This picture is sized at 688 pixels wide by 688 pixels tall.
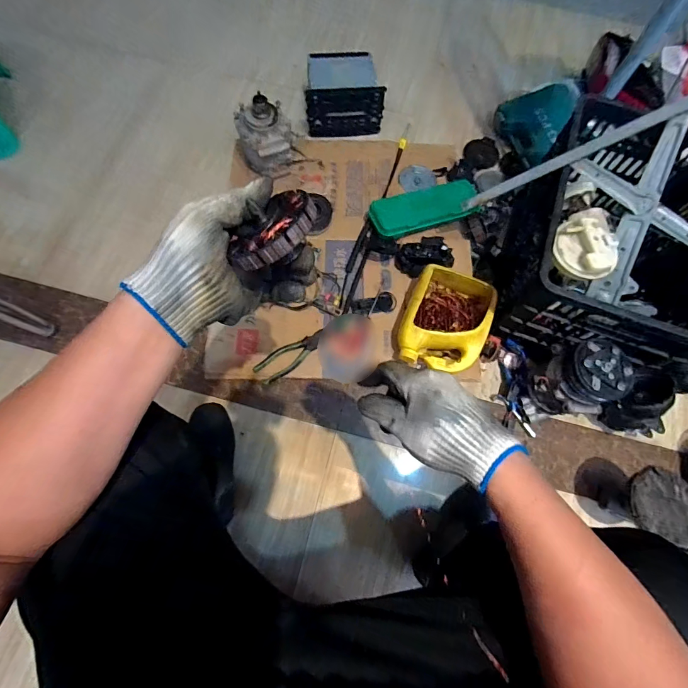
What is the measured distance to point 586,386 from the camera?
67.6 centimetres

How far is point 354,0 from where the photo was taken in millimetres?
1302

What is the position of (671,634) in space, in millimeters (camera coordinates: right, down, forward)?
(221, 196, 247)

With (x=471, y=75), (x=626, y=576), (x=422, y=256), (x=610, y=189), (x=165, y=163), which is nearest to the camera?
(x=626, y=576)

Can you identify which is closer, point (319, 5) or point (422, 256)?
point (422, 256)

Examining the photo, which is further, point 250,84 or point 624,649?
point 250,84

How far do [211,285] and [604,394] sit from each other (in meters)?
0.71

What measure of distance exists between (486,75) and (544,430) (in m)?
1.10

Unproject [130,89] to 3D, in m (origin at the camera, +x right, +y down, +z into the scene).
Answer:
(-0.722, -0.863, 1.273)

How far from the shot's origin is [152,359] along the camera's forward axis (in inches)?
11.30

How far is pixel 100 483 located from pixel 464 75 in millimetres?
1422

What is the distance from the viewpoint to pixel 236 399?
818mm

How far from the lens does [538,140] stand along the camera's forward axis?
1025 millimetres

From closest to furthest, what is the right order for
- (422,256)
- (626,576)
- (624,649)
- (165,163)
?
(624,649), (626,576), (422,256), (165,163)

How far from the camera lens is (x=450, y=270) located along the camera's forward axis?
845 mm

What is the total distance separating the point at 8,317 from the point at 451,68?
1.42 metres

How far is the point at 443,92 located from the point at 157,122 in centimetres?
86.2

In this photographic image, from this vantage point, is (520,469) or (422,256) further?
(422,256)

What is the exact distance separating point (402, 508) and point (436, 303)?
1.493ft

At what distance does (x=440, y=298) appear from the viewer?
873 mm

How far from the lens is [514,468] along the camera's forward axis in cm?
28.0

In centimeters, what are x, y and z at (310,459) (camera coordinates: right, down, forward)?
(-7.1, 24.4, 78.5)

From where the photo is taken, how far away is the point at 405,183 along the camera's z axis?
1034 mm
